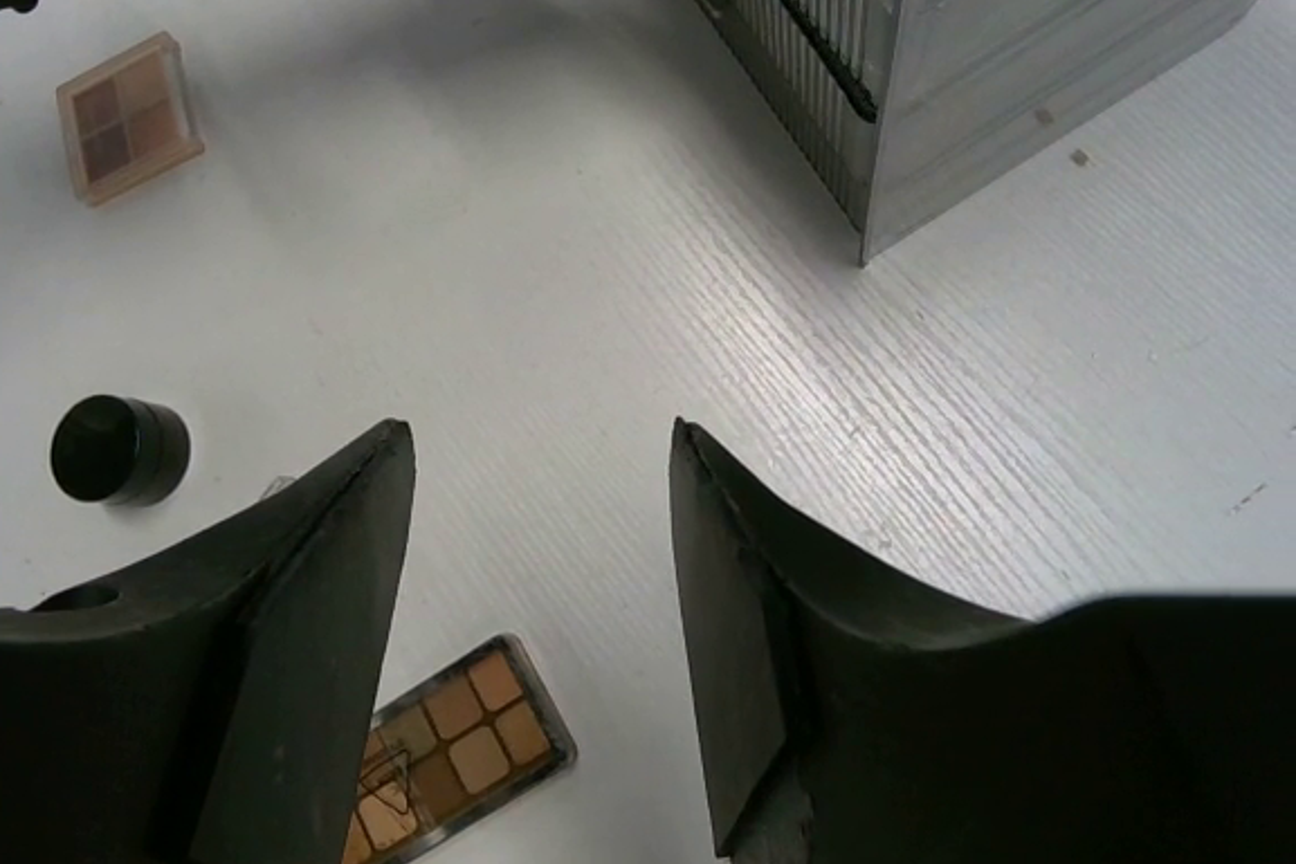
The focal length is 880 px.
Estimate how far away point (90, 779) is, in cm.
5.7
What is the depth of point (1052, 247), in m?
0.314
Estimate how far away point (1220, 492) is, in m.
0.285
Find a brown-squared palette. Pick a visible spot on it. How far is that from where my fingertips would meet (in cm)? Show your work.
Where the fingertips would meet: pixel (540, 443), depth ≈ 14.9 cm
Brown-squared palette: pixel (475, 737), depth ≈ 32.4 cm
Forward = object depth - fingertip depth = 32.4 - 14.9 = 17.5 cm
Right of the fingertips ≈ -3.2 cm
Down from the fingertips ≈ 12.8 cm
Total distance = √(forward² + right² + down²) = √(17.5² + (-3.2)² + 12.8²) = 21.9 cm
